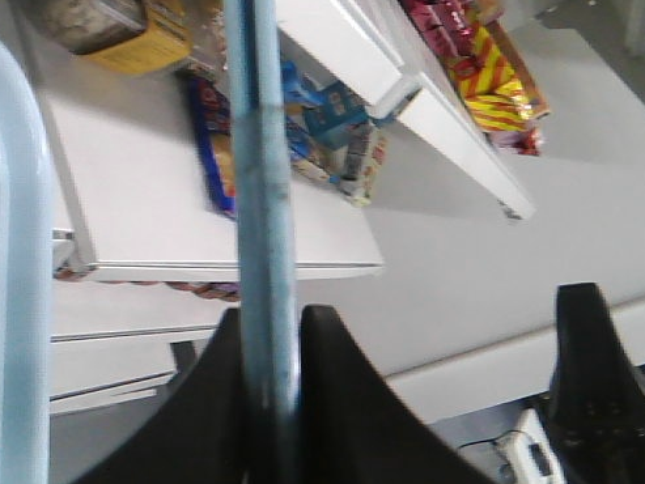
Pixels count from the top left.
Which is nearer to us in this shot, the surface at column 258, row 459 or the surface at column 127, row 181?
surface at column 258, row 459

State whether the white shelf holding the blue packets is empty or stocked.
The shelf is stocked with several packets.

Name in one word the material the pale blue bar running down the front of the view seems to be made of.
Plastic

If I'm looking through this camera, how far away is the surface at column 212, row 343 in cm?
9.9

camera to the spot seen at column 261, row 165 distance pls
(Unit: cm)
10.0

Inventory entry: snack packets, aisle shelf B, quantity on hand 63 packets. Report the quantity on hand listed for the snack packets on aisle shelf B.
The quantity on hand is 63 packets.

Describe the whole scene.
The photo shows white shelves holding colourful packaged goods, tilted in the view. A pale blue bar runs down the front of the picture, with dark gripper parts near the bottom. Another black object stands out against the pale background on the right.

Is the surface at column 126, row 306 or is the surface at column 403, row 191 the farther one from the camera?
surface at column 403, row 191

